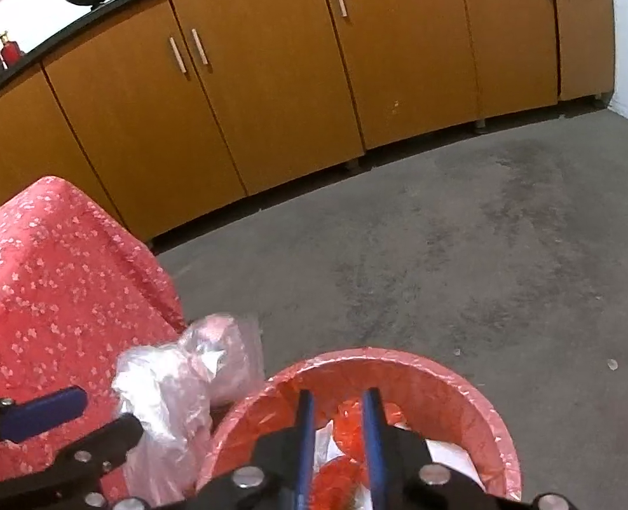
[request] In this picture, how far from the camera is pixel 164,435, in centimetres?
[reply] 15.0 centimetres from the camera.
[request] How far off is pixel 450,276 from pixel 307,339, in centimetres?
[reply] Looks like 32.8 centimetres.
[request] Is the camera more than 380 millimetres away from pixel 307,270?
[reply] Yep
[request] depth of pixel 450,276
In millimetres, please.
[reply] It's roughly 789 millimetres from the lens.
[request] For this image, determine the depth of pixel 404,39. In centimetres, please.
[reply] 99.0 centimetres.
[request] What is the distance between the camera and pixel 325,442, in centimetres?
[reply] About 38.0 centimetres.
